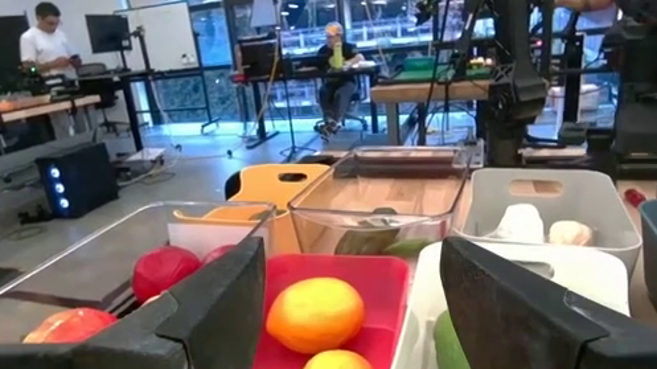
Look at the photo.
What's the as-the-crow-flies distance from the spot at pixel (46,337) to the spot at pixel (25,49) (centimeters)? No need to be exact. 380 centimeters
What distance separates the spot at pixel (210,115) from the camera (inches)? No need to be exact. 194 inches
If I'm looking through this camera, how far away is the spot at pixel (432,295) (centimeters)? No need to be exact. 34 centimeters
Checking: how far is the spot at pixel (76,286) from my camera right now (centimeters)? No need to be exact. 36 centimeters
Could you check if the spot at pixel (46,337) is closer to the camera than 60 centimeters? Yes
